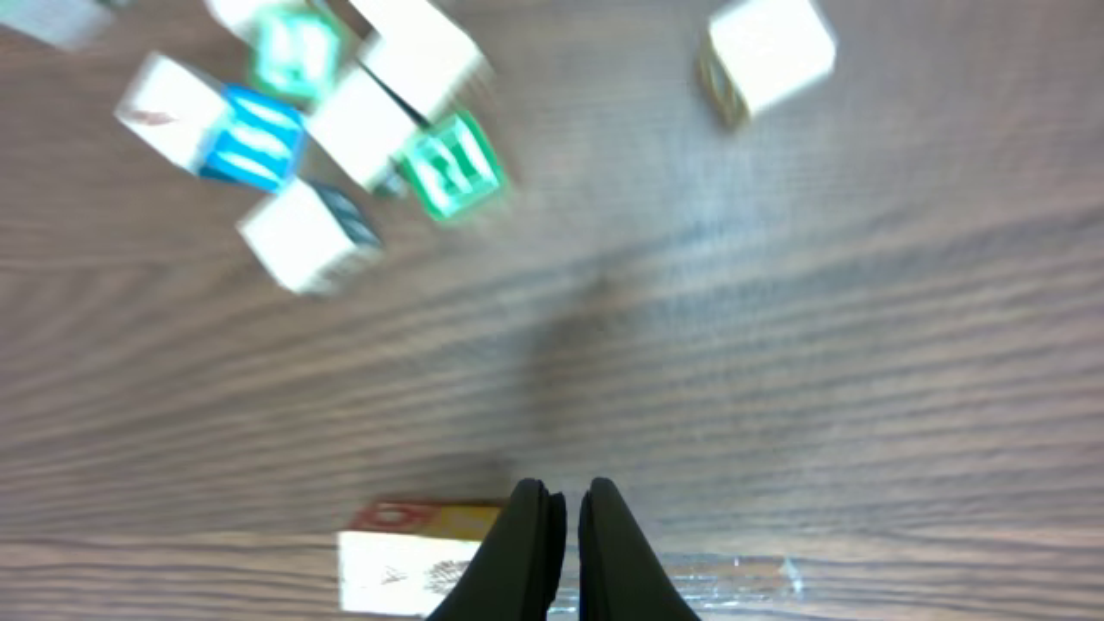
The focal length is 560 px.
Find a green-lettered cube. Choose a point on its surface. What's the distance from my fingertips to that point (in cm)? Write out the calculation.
Where the fingertips would meet: at (548, 510), depth ≈ 9.5 cm
Green-lettered cube: at (451, 166), depth ≈ 19.1 cm
Ahead = object depth - fingertip depth = 19.1 - 9.5 = 9.6 cm
Right of the fingertips ≈ -3.4 cm
Down from the fingertips ≈ -8.3 cm
Distance = √(ahead² + right² + down²) = √(9.6² + (-3.4)² + (-8.3)²) = 13.1 cm
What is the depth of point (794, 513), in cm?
21.3
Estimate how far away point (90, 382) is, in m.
0.25
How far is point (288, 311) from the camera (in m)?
0.23
